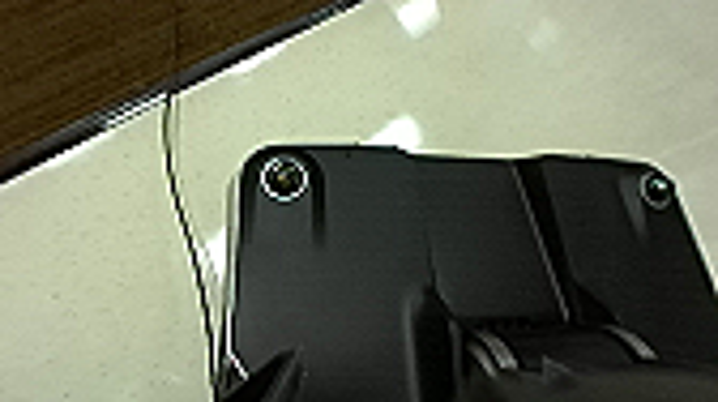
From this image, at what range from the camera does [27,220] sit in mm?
629

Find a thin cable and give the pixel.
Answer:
[181, 215]

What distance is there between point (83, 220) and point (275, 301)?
455 millimetres

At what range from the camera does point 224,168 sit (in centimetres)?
71.8

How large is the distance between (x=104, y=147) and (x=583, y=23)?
3.859 feet

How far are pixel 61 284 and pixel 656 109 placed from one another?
1381 mm

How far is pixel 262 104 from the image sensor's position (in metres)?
0.769

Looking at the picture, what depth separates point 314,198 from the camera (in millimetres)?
442

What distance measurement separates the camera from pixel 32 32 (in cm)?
69.4

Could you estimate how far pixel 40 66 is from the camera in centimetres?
68.4

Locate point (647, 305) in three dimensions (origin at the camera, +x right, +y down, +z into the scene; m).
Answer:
(0.369, 0.134, 0.496)

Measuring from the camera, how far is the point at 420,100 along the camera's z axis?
2.840 ft

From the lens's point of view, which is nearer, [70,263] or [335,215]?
[335,215]

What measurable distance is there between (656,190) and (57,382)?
940 millimetres

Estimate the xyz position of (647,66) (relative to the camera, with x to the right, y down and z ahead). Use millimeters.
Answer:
(790, -370, 1059)

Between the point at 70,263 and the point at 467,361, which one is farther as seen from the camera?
the point at 70,263

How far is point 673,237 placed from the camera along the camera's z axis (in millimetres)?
548

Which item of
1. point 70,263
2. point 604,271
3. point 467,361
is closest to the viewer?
point 467,361
